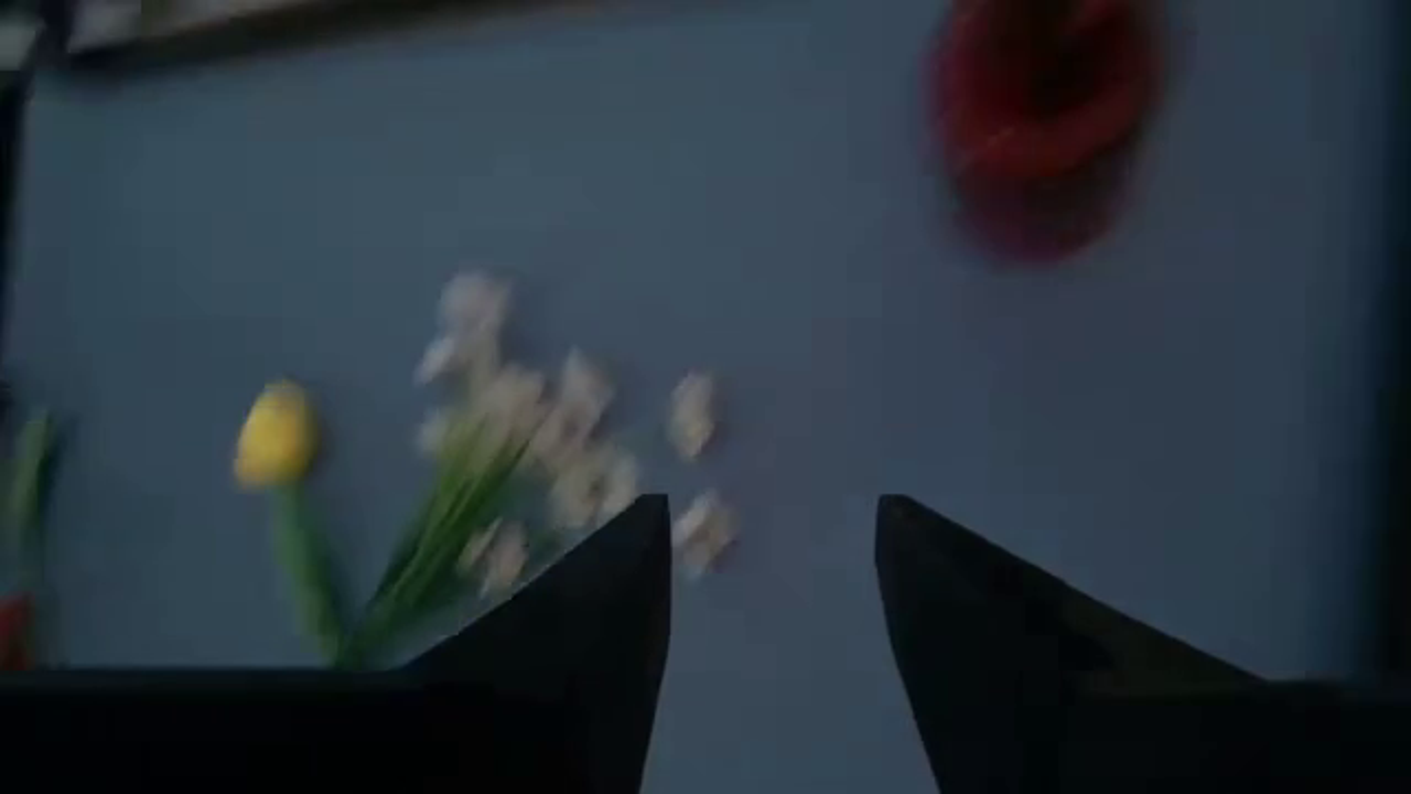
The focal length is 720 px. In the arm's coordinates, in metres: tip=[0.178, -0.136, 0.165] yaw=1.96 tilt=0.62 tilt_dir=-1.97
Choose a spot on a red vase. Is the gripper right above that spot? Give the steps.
Red vase: pixel (1037, 89)
Where the gripper would land: (953, 480)
Gap right in the image ≈ 0.035 m
Gap up in the image ≈ 0.100 m
Image right, in the arm's axes = (cos(yaw), sin(yaw)) = (cos(1.96), sin(1.96)) = (-0.379, 0.925)
Image up, in the arm's axes = (-sin(yaw), cos(yaw)) = (-0.925, -0.379)
Move = gap right * image right + gap up * image up = 0.035 * (-0.379, 0.925) + 0.100 * (-0.925, -0.379) = (-0.106, -0.006) m
Target = tip + move = (0.178, -0.136) + (-0.106, -0.006) = (0.072, -0.142) m
Length of the move = sqrt((-0.106)^2 + (-0.006)^2) = 0.106 m
Lined up (within 0.02 m)? 0.106 >= 0.02, so no
